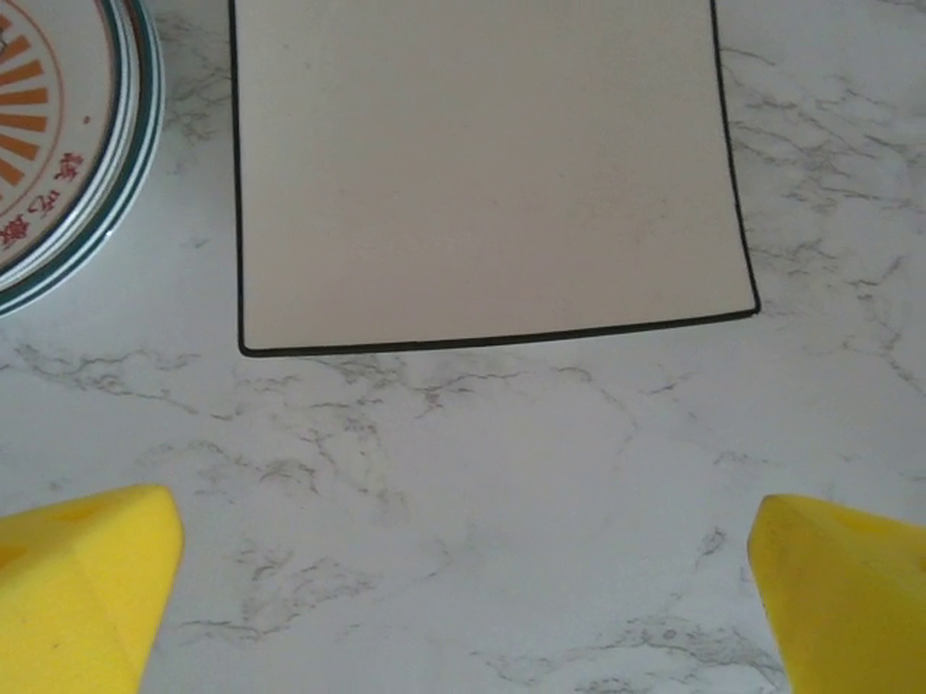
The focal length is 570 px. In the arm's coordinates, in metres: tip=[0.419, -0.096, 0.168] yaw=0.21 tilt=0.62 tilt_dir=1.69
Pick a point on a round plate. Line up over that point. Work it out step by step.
Round plate: pixel (62, 75)
Spot straight below the gripper: (446, 449)
Offset right in the picture: about -0.157 m
Offset up in the picture: about 0.148 m
Picture right, in the arm's axes = (cos(yaw), sin(yaw)) = (cos(0.21), sin(0.21)) = (0.978, 0.208)
Picture up, in the arm's axes = (-sin(yaw), cos(yaw)) = (-0.208, 0.978)
Move = offset right * picture right + offset up * picture up = -0.157 * (0.978, 0.208) + 0.148 * (-0.208, 0.978) = (-0.184, 0.112) m
Goal = tip + move = (0.419, -0.096) + (-0.184, 0.112) = (0.235, 0.016) m
Length of the move = sqrt((-0.184)^2 + 0.112^2) = 0.215 m
Lined up already (within 0.02 m)? 0.215 >= 0.02, so no
